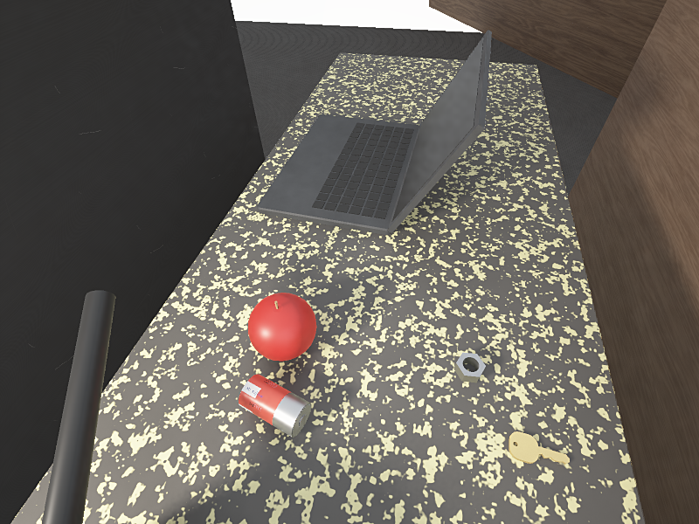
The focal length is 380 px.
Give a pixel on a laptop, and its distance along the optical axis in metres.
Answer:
(380, 158), 0.645 metres

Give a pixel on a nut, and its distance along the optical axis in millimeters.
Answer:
(473, 361), 393 millimeters

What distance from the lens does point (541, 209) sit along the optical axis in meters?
0.56

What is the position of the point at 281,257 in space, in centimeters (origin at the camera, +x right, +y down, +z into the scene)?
(-9.2, -0.7, 51.0)

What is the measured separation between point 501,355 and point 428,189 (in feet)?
0.68

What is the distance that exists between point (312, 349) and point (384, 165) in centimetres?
35.1

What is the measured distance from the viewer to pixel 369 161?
641 mm

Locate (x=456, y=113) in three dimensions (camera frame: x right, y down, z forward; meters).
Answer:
(0.140, -0.194, 0.492)

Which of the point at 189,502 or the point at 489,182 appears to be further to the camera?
the point at 489,182

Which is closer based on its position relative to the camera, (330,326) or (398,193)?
(330,326)

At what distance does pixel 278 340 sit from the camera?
1.188 feet

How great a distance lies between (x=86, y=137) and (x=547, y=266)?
764 mm

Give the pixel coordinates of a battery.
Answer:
[274,404]

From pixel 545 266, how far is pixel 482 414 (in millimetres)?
226

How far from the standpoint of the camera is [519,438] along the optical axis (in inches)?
13.54

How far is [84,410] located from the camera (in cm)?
26.8

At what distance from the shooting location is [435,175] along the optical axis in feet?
1.45

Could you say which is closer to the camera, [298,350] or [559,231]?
[298,350]

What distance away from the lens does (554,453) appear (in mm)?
335

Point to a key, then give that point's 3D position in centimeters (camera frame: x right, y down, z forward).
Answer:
(531, 450), at (16.3, 16.9, 33.7)

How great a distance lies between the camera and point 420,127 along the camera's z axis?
69.2cm
